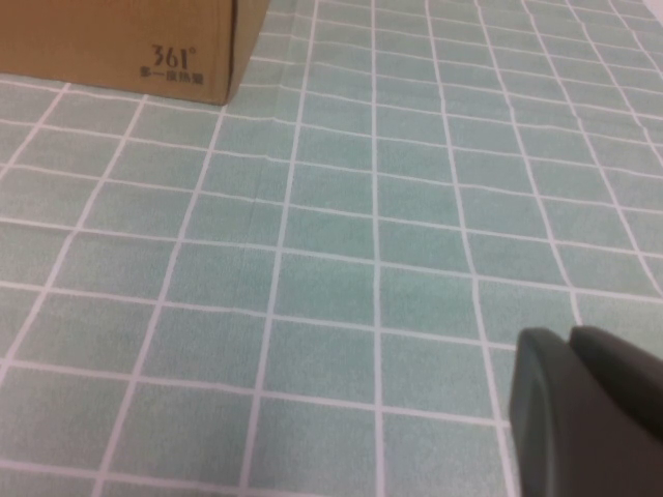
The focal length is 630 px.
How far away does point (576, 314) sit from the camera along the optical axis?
299mm

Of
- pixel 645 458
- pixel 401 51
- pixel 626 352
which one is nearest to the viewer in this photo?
pixel 645 458

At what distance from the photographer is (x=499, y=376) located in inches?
10.52

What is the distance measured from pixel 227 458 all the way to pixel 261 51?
1.022 feet

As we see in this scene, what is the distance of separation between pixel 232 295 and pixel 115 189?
0.093 m

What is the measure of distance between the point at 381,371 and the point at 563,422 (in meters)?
0.180

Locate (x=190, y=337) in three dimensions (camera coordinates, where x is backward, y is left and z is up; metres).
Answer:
(-0.261, 0.058, -0.031)

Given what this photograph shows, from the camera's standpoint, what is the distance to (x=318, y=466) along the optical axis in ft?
0.745

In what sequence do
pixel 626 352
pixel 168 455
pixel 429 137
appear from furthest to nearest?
pixel 429 137 → pixel 168 455 → pixel 626 352

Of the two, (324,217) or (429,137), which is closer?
(324,217)

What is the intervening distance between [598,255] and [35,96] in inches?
12.94

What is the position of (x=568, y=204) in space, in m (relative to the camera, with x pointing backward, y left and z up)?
(-0.362, -0.137, 0.033)

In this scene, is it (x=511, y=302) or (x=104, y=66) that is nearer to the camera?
(x=511, y=302)

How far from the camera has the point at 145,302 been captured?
0.889 ft

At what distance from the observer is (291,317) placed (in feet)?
0.903

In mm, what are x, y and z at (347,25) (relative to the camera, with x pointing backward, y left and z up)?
(-494, -14, 185)

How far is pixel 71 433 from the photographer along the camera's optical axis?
22.4 centimetres

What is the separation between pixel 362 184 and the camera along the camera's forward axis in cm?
35.1

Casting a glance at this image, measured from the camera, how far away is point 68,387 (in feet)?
0.778

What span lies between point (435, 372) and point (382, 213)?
0.102m

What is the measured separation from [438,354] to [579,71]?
32.0 centimetres

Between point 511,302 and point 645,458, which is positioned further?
point 511,302

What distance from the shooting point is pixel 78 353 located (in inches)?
9.78
